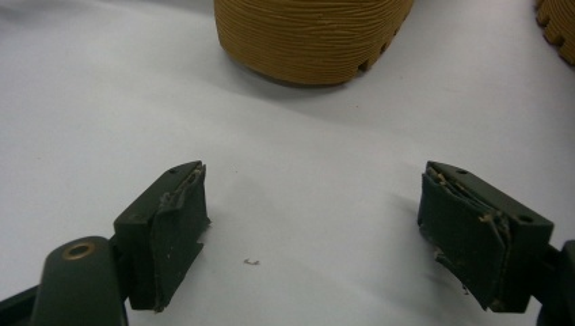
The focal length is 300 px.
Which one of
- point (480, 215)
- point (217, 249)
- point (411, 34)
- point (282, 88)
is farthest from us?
point (411, 34)

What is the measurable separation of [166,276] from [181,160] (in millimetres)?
62

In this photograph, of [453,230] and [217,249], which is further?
[217,249]

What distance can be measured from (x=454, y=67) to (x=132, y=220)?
0.161 m

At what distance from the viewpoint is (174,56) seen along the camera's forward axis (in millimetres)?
157

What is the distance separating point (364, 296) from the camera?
9.1 cm

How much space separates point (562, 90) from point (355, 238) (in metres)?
0.131

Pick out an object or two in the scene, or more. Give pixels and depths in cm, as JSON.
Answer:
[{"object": "ribbed boot sole", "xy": [312, 35], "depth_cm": 11.6}]

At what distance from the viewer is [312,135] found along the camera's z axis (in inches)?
4.97

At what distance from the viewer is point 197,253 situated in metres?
0.096

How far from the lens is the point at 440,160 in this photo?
0.118 meters

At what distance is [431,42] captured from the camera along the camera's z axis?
162 millimetres

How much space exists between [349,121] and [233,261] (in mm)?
76

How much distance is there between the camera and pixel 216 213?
106 mm

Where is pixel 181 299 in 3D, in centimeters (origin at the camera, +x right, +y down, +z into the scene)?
(-3.3, 4.2, 9.0)

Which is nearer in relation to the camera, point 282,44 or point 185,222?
point 185,222

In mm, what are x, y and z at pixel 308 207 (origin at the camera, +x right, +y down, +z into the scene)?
(8, 16, 108)

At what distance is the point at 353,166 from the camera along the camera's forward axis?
117mm
